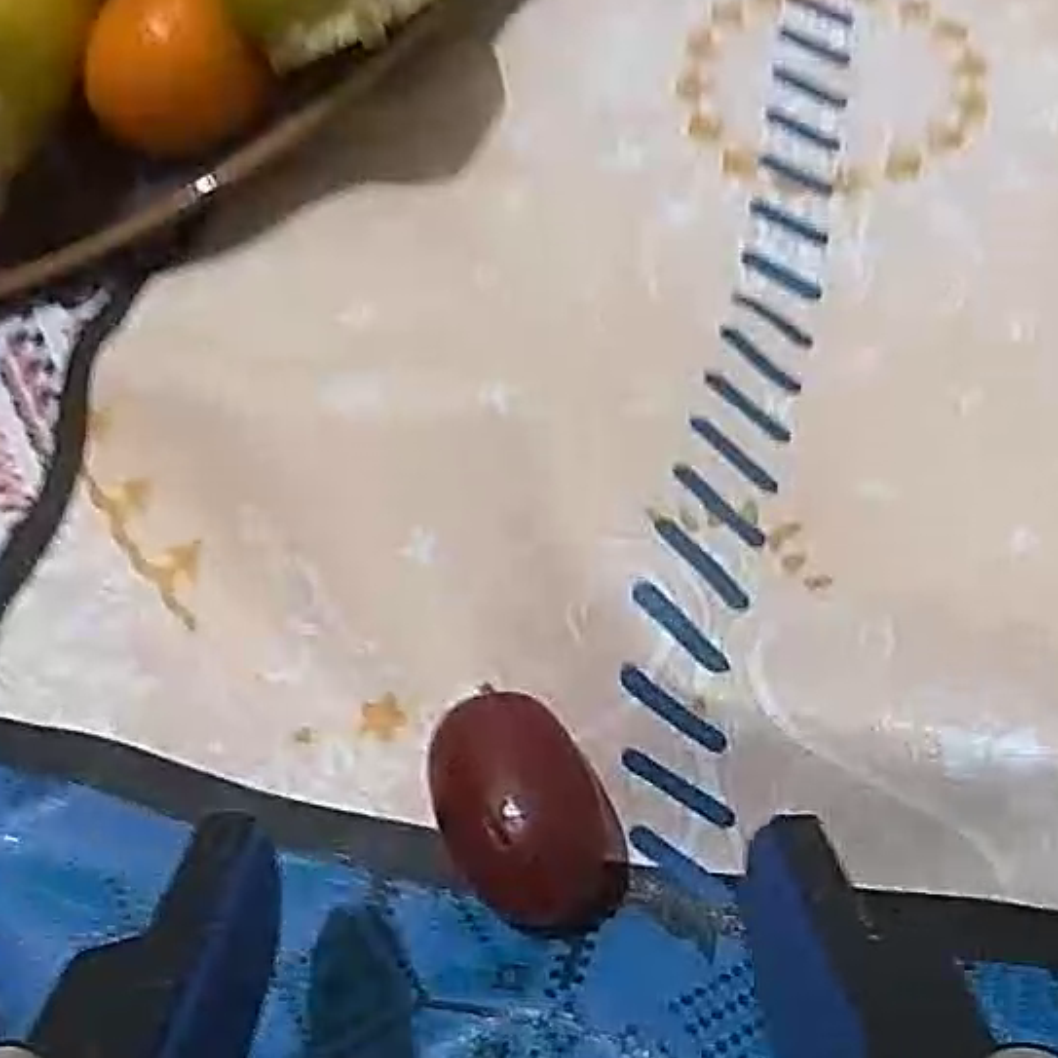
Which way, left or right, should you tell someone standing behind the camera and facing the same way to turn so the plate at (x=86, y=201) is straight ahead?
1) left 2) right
1
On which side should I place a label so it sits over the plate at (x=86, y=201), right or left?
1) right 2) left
2
